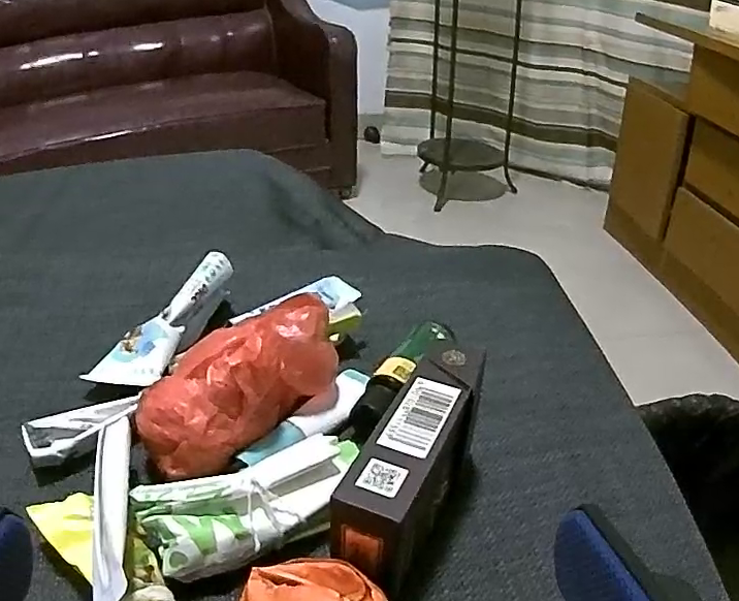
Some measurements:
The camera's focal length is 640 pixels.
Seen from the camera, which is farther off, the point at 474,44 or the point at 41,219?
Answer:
point at 474,44
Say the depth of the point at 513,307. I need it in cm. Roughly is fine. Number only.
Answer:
33
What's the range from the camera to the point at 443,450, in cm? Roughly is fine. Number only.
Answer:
18
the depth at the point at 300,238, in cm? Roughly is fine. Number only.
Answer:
47
